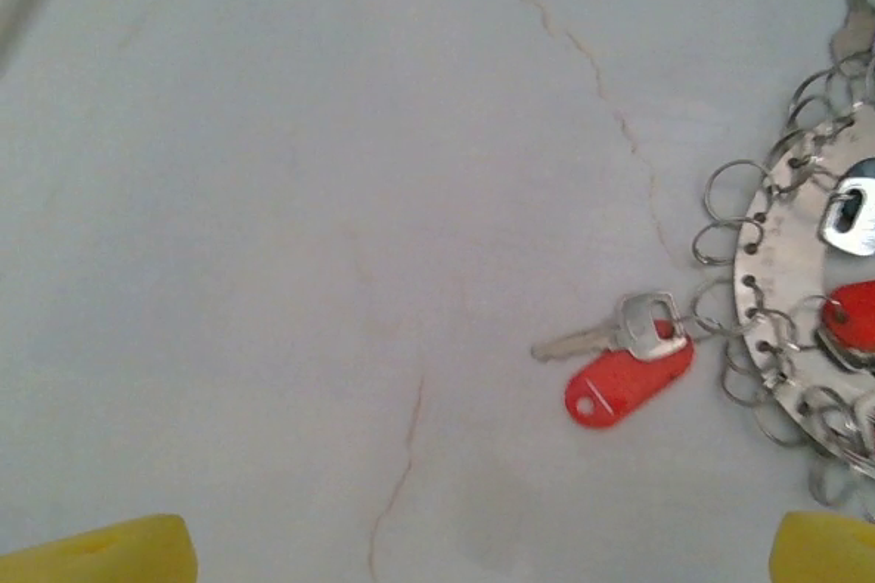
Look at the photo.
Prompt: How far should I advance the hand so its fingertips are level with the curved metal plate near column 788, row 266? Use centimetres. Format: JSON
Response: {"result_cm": 11.7}

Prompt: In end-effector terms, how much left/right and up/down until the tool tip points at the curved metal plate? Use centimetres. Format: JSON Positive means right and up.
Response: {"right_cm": 10.5, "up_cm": 0.6}

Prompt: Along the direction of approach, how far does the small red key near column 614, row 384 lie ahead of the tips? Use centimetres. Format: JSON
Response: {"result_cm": 10.2}

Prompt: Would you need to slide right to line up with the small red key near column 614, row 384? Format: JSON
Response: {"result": true}

